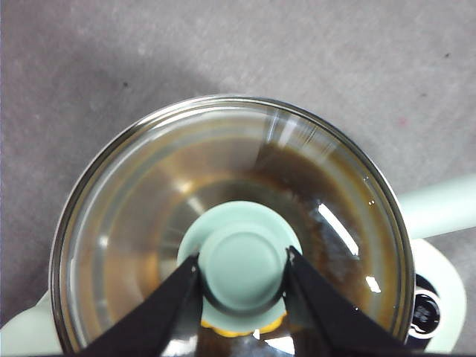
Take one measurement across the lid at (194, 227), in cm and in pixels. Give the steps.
True span: about 15.1 cm
Edges: (55, 240), (398, 209)
Apparent span = sqrt((398 - 55)^2 + (240 - 209)^2) = 344 px
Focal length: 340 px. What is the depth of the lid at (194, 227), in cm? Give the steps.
Depth = focal length * true span / apparent span = 340 * 15.1 / 344 = 14.9 cm
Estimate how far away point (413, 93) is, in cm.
33.8
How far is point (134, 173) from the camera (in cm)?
15.3
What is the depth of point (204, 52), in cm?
33.7
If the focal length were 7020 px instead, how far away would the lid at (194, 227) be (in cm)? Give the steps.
Depth = focal length * true span / apparent span = 7020 * 15.1 / 344 = 308.1 cm
